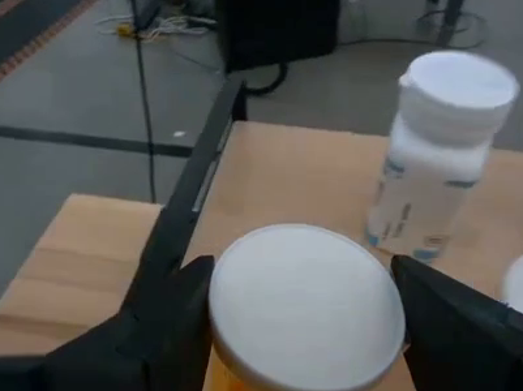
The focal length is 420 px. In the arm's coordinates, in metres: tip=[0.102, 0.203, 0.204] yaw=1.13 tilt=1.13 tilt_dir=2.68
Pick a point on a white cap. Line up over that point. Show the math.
White cap: pixel (301, 308)
Going straight down, the gripper lands at: (306, 278)
Offset right in the picture ≈ -0.003 m
Offset up in the picture ≈ -0.016 m
Picture right, in the arm's axes = (cos(yaw), sin(yaw)) = (cos(1.13), sin(1.13)) = (0.427, 0.904)
Picture up, in the arm's axes = (-sin(yaw), cos(yaw)) = (-0.904, 0.427)
Move = offset right * picture right + offset up * picture up = -0.003 * (0.427, 0.904) + (-0.016) * (-0.904, 0.427) = (0.013, -0.010) m
New position = tip + move = (0.102, 0.203) + (0.013, -0.010) = (0.115, 0.193) m
Distance to move = sqrt(0.013^2 + (-0.010)^2) = 0.016 m
Lined up before the move (within 0.02 m)? 0.016 < 0.02, so yes
